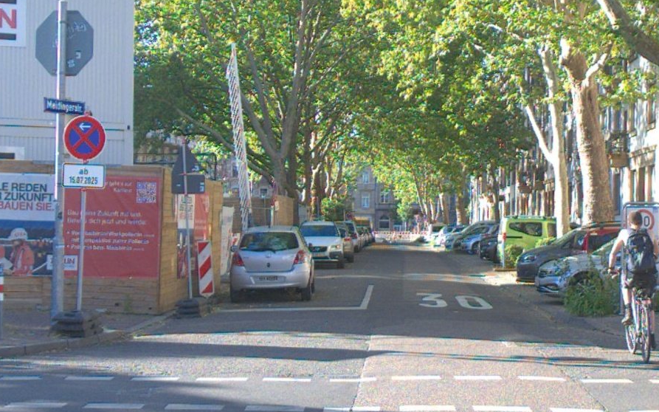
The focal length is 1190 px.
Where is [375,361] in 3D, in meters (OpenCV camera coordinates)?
(0.54, 1.76, 14.19)

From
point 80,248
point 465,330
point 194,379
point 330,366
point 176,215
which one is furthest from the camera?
point 176,215

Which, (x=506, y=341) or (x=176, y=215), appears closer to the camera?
(x=506, y=341)

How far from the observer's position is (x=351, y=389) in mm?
11906

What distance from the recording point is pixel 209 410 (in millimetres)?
10544

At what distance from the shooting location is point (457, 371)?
516 inches

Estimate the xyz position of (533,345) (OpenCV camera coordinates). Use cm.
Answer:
(277, 181, 1603)

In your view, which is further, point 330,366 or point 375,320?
point 375,320

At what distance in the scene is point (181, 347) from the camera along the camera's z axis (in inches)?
634

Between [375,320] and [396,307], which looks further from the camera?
[396,307]

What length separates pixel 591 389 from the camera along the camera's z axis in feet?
38.7

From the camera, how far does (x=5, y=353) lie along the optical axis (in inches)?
590

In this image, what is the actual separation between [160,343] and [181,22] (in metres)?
43.9

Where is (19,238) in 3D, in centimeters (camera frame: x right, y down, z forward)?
(-543, 54, 2133)

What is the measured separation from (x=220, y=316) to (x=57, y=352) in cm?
581

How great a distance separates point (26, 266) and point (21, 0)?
5.09m

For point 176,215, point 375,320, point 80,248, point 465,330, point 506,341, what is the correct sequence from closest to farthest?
point 506,341 → point 465,330 → point 375,320 → point 80,248 → point 176,215

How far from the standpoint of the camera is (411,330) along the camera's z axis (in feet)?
59.0

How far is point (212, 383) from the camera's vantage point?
480 inches

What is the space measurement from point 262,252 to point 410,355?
33.3 feet

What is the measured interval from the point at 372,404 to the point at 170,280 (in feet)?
38.6

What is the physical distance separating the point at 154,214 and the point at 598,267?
7905 millimetres

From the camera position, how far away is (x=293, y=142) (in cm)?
6804
